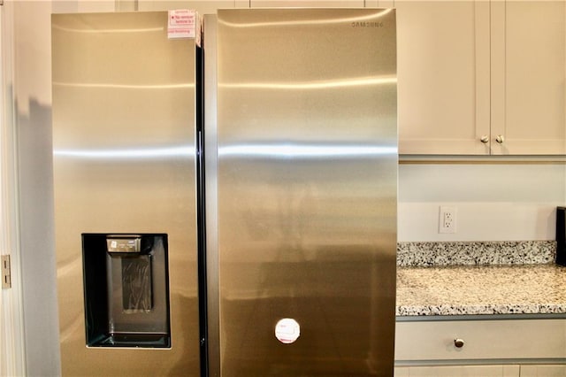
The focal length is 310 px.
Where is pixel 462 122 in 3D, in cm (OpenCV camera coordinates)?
(73, -27, 126)

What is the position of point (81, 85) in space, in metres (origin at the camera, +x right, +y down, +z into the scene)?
(-0.51, -0.26, 0.79)

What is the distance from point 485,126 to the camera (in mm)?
1265

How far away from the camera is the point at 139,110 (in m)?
0.78

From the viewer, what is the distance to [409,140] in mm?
1266

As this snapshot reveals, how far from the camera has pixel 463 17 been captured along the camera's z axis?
1246mm

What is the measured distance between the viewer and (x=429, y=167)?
1.54 m

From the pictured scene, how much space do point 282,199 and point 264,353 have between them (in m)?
0.41

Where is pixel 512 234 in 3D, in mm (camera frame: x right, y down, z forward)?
(1140, 231, 1545)

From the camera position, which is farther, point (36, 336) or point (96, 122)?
point (36, 336)

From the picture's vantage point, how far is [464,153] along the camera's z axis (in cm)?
127

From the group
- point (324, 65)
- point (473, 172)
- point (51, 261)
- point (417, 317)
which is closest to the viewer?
point (324, 65)

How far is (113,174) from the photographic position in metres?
0.79

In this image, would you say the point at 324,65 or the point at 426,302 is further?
the point at 426,302

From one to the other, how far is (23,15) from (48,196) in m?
0.69

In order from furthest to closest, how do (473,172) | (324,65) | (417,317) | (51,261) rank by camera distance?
(473,172) > (51,261) > (417,317) > (324,65)

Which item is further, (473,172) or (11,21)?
(473,172)

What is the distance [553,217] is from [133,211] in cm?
189

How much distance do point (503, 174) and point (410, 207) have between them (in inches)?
19.0

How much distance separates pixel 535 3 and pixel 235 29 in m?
1.28

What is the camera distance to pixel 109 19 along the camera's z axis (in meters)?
0.79

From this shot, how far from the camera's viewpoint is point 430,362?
3.36 ft

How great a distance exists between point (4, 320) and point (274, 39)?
4.36 feet
